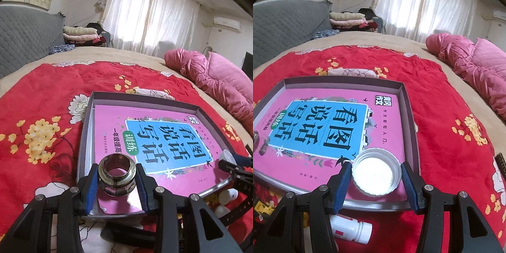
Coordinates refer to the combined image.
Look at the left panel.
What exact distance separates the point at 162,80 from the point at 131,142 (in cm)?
43.0

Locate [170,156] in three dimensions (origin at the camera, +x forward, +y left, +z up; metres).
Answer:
(0.177, -0.070, -0.047)

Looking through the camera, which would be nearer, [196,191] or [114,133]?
[196,191]

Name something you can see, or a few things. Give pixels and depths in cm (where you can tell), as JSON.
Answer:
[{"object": "pink book", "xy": [111, 120], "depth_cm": 21.7}, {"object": "shiny metal pipe fitting", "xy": [117, 173]}, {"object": "shallow grey box", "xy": [88, 120], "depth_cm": 17.4}, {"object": "pink padded jacket", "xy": [226, 82]}]

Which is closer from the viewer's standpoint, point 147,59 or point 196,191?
point 196,191

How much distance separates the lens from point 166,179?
0.145m

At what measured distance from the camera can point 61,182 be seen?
11.3cm

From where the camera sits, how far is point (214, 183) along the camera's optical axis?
14.7cm

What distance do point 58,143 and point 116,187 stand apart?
4.38 inches

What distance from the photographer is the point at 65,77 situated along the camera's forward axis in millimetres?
339

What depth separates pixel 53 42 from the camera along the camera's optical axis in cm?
87.8

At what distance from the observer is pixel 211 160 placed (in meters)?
0.189

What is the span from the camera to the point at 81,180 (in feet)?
0.280

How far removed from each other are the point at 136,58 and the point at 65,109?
37.96 inches

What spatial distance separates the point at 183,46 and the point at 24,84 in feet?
10.842

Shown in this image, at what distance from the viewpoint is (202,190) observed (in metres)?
0.136

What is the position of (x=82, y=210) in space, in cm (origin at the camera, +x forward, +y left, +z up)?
(5.7, 2.7, -5.2)

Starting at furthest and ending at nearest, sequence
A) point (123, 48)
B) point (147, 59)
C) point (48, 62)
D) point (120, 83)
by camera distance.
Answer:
point (123, 48) → point (147, 59) → point (48, 62) → point (120, 83)
